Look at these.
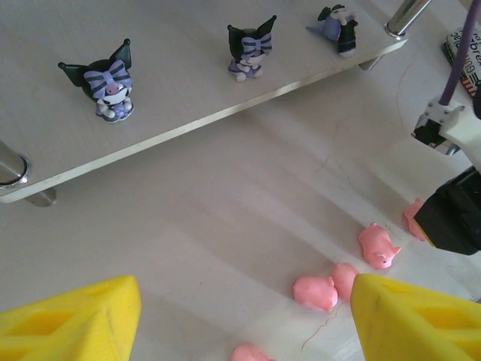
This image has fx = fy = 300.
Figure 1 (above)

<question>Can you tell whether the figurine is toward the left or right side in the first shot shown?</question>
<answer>left</answer>
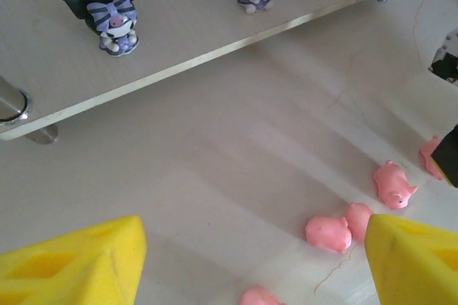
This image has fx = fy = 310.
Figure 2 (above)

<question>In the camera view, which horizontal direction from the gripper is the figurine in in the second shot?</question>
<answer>left</answer>
